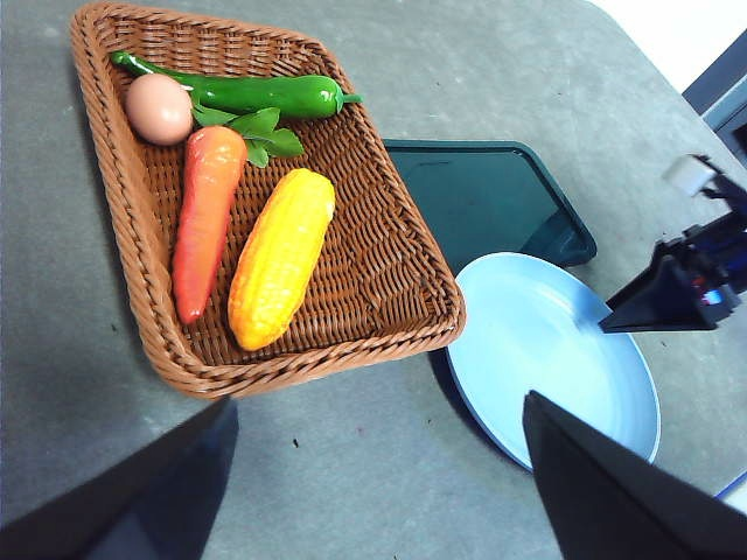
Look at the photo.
**Question:** To pick up the corn seen at (280, 258), how wide is it across (millimetres)? Leave out the unit.
**Answer:** 44

**Question:** How long would a straight line from the wicker basket seen at (307, 361) to the corn seen at (280, 258) be (millimetres)? Leave out the unit.
**Answer:** 73

**Question:** Tell me how far into the scene the green pepper seen at (251, 93) sits, measured from the camera. Answer in millimetres. Leave out the unit.
**Answer:** 402

**Question:** So how far away from us is the corn seen at (280, 258) in this picture (millimetres)? Leave out the unit.
**Answer:** 320

**Question:** between the flat black tray seen at (479, 198) and the round peach-pink fruit seen at (158, 109) which is further from camera
**Answer:** flat black tray

